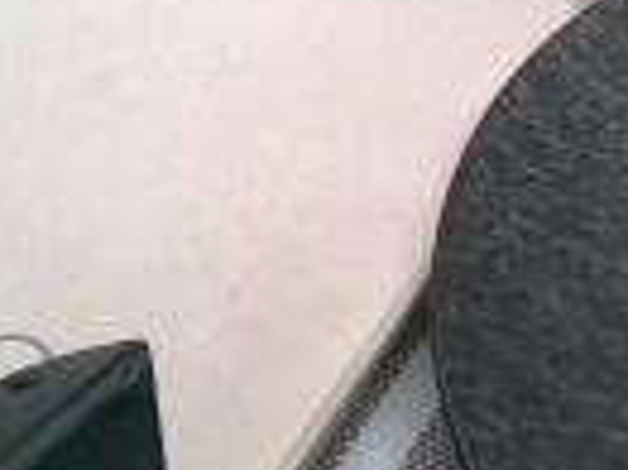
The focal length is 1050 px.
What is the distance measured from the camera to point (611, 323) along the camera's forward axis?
200 millimetres

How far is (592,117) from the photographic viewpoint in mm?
229

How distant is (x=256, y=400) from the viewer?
0.754 feet

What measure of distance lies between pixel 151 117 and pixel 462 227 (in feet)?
0.323

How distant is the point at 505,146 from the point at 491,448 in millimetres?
72

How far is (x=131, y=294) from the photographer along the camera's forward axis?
0.253 metres

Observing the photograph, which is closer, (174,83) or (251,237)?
(251,237)

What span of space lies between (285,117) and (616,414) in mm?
123

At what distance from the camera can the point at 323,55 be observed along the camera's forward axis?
0.932 ft

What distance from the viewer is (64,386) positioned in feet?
0.291

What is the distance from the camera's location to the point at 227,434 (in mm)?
227

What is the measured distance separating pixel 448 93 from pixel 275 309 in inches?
2.85

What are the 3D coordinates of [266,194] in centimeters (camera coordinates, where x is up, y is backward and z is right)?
(0.9, -26.2, -1.0)

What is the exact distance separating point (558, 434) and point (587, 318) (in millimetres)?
26

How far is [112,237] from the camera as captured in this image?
0.264 meters

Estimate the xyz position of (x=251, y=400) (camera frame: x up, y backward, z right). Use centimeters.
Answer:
(-3.5, -23.0, -1.2)

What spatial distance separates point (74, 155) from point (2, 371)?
0.060m

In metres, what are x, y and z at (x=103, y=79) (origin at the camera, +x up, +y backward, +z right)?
(0.040, -0.294, -0.051)

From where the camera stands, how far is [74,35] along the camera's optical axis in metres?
0.305
